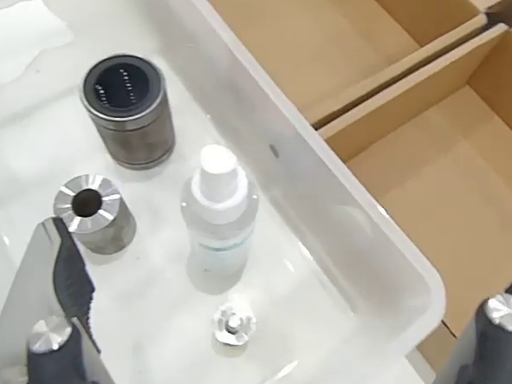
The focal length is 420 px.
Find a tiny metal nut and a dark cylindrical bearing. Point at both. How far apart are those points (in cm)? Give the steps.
Tiny metal nut: at (231, 323), depth ≈ 27.0 cm
Dark cylindrical bearing: at (130, 113), depth ≈ 25.5 cm
Offset across the image ≈ 14.7 cm
Depth offset = 27.0 - 25.5 = 1.5 cm
Distance = sqrt(offset across the image^2 + depth offset^2) = sqrt(14.7^2 + 1.5^2) = 14.8 cm
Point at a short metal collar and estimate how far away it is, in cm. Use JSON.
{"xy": [93, 208], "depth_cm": 25.7}
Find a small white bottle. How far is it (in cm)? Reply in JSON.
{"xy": [217, 222], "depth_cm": 20.1}
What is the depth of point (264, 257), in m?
0.300
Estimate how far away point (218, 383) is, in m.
0.265
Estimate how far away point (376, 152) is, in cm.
34.3
